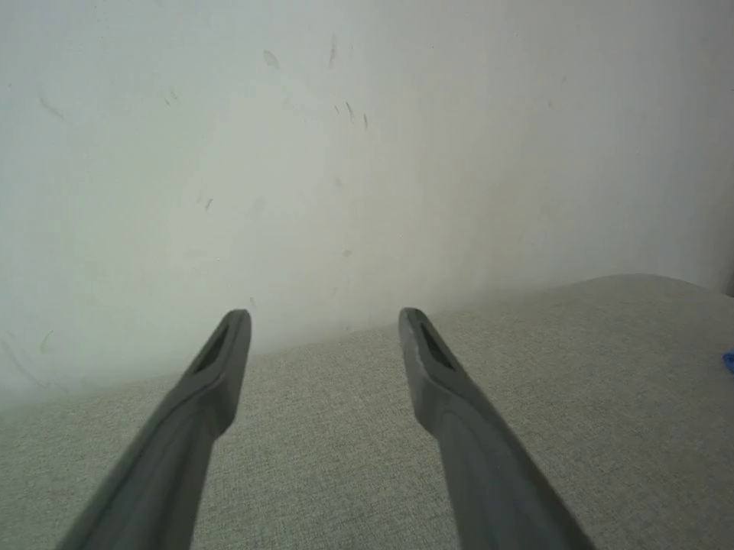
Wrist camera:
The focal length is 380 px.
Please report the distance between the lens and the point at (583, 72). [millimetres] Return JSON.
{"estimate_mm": 495}

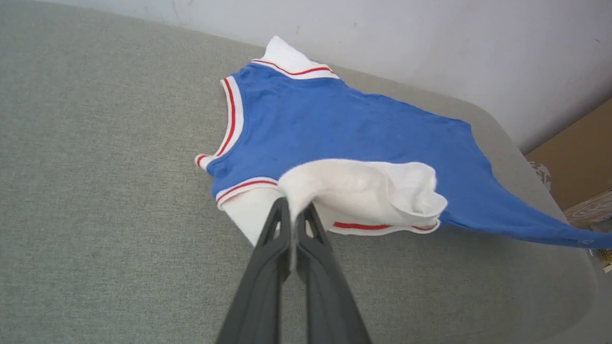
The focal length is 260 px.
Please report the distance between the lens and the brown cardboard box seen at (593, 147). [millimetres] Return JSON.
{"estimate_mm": 820}

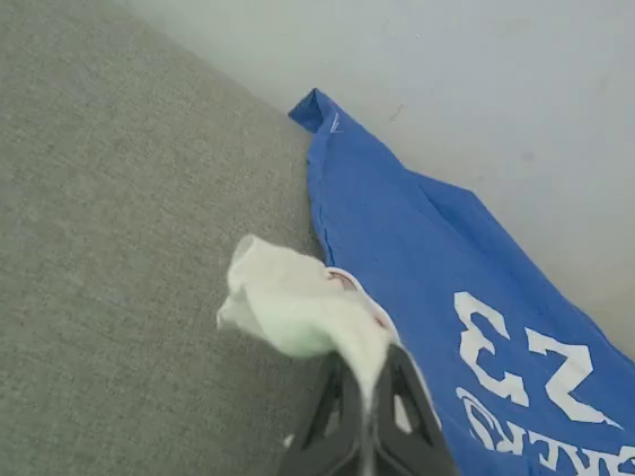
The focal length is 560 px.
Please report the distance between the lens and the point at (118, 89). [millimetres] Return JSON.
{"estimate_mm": 339}

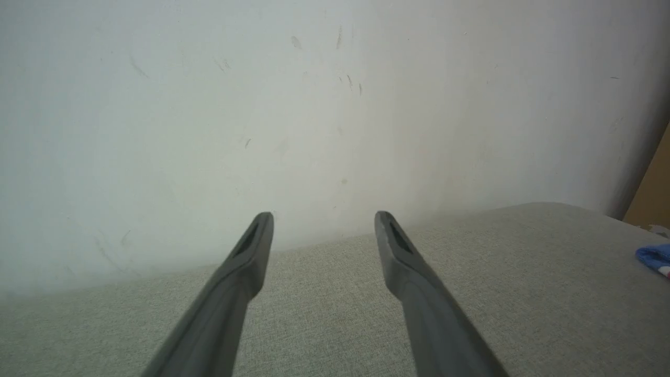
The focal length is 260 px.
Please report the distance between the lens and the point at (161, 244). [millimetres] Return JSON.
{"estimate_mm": 402}

